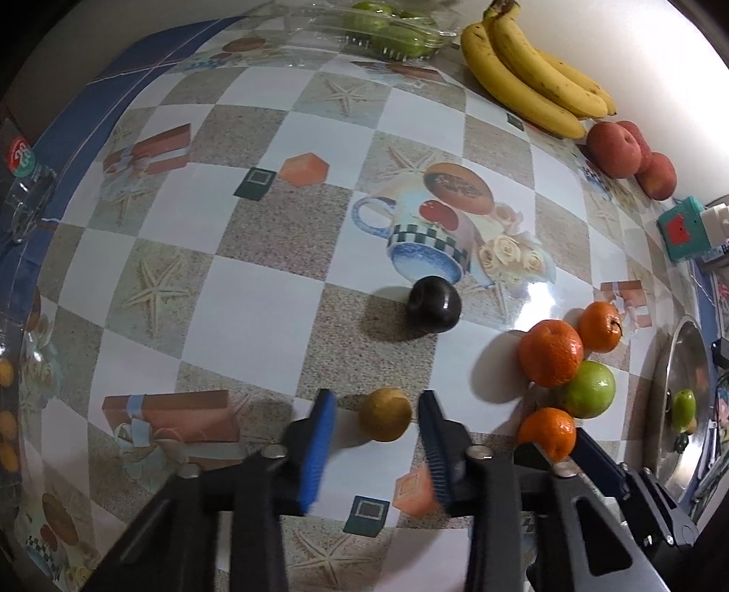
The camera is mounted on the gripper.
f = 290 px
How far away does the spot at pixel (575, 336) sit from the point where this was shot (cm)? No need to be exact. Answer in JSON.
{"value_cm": 13}
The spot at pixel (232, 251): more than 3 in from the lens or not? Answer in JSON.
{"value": true}
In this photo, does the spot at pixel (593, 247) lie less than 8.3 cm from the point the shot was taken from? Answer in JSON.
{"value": false}
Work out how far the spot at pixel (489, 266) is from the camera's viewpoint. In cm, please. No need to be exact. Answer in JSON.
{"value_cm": 17}
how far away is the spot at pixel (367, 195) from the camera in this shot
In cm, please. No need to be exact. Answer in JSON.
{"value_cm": 17}
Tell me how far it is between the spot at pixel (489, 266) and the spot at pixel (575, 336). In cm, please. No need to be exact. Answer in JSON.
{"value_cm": 7}
